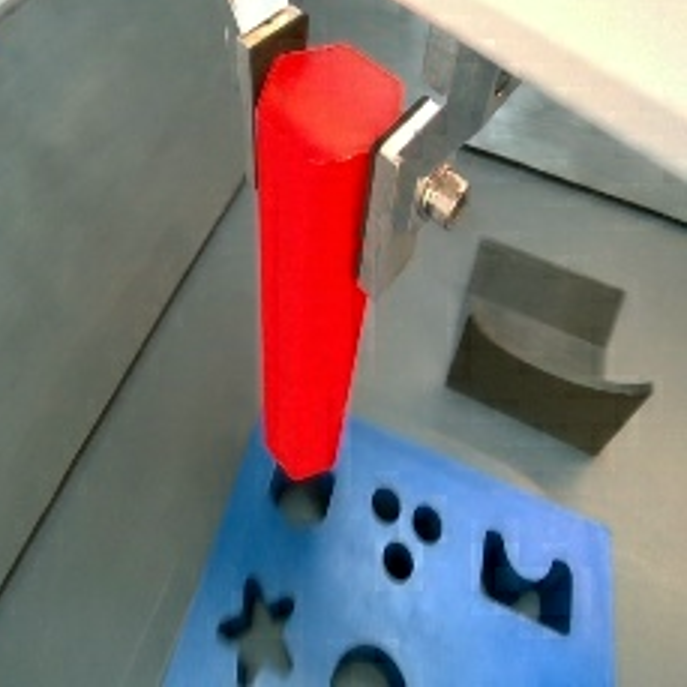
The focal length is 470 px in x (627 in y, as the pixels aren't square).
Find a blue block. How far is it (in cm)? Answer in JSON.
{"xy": [424, 565], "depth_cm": 28.2}
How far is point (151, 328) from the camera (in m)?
0.427
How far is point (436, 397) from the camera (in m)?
0.390
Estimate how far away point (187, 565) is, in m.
0.334
